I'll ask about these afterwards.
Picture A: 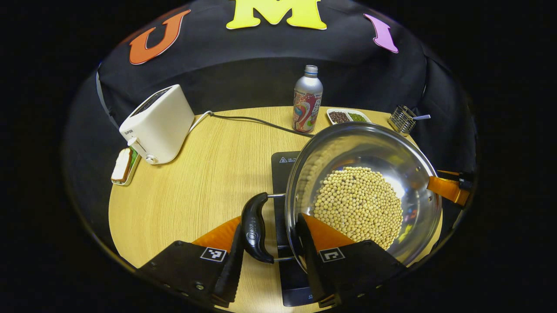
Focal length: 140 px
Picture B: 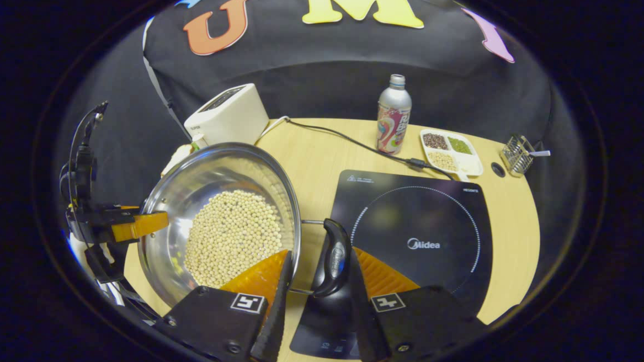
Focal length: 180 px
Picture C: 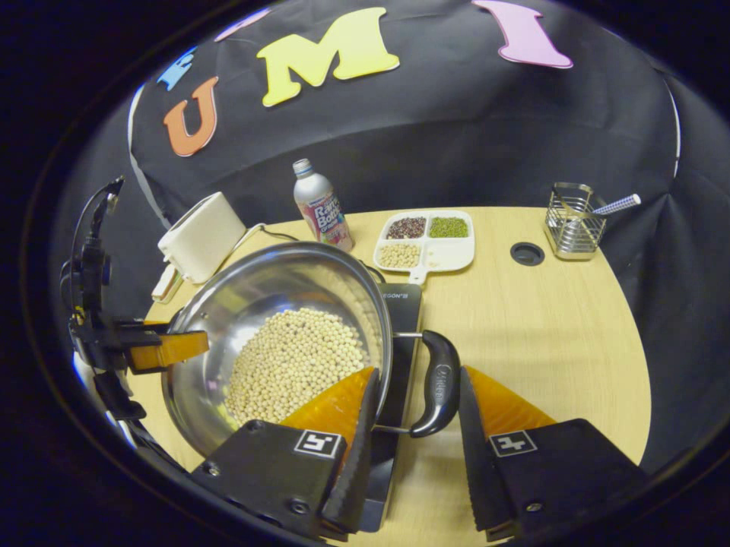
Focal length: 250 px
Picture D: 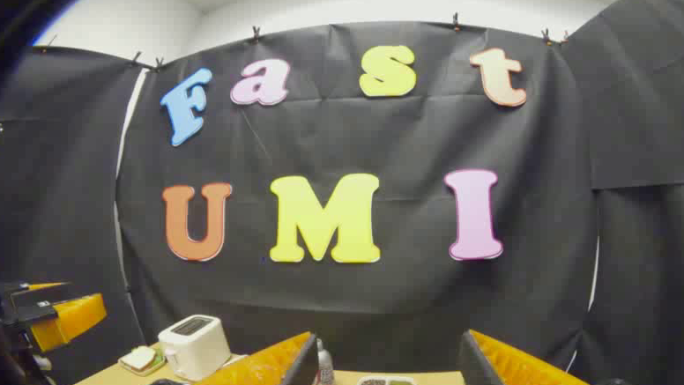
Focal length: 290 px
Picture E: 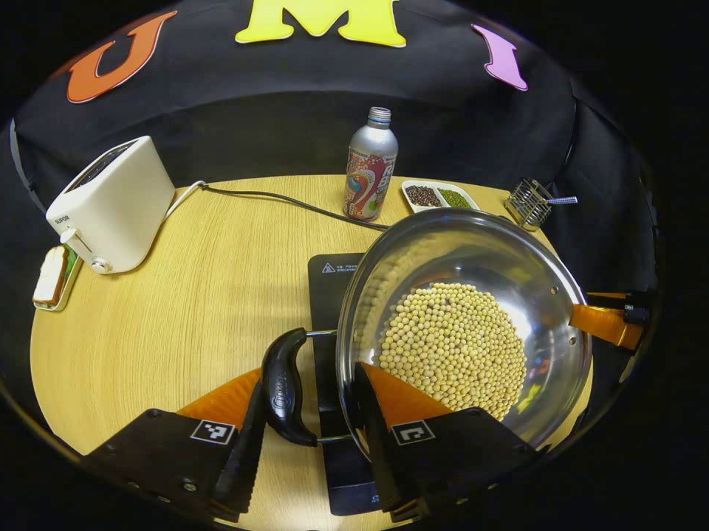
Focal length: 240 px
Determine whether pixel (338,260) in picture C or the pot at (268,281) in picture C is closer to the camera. pixel (338,260) in picture C
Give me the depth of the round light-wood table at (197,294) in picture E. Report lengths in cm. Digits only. 24.0
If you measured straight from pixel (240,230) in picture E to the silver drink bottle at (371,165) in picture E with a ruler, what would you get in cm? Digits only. 20.9
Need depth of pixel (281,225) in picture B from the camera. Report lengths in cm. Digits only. 19.8
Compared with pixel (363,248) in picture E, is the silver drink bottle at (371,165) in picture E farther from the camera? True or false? false
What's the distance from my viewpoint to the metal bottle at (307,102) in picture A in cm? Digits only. 26.3
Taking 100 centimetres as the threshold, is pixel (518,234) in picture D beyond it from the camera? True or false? false
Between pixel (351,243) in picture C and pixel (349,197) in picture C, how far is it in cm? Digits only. 23.2
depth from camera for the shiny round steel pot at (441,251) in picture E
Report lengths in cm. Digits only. 20.5
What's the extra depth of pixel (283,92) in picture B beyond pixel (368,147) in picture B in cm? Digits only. 12.0
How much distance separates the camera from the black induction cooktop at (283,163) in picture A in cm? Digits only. 22.4
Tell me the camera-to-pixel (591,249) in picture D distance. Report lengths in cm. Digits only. 59.3
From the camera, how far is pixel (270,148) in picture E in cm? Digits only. 39.6
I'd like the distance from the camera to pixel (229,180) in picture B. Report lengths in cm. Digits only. 22.7
